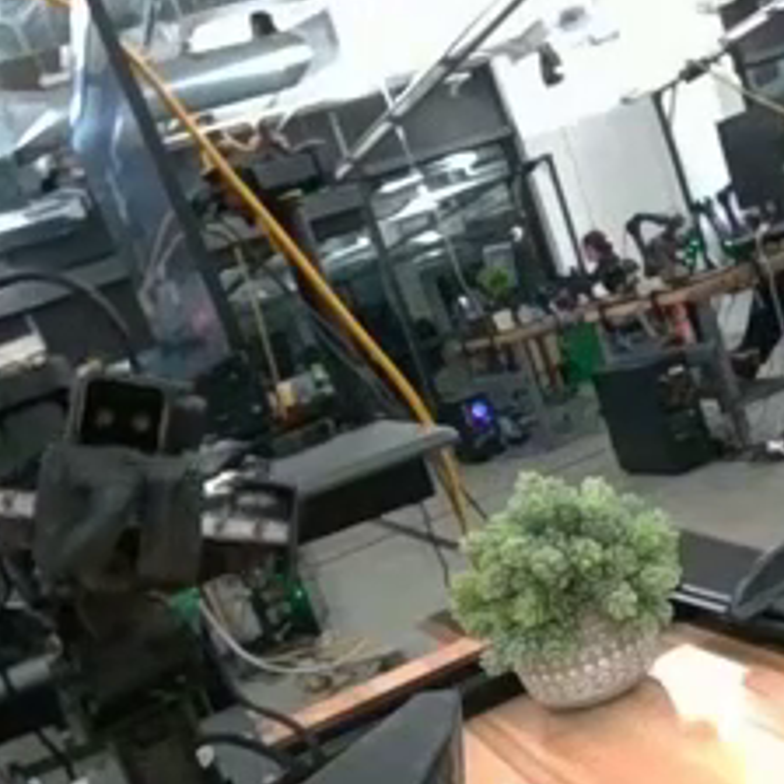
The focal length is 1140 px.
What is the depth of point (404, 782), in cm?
8.4
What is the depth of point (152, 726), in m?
0.724
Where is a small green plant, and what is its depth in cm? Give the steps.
Pixel: (575, 554)
Edge pixels: (453, 585), (678, 535)
Size in the image = √((678 - 453)² + (585 - 535)²) = 230 px
Actual size ≈ 14.5 cm
Depth = focal length × actual size / size in the image = 1140 × 14.5 / 230 = 71.9 cm
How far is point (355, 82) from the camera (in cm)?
514.7
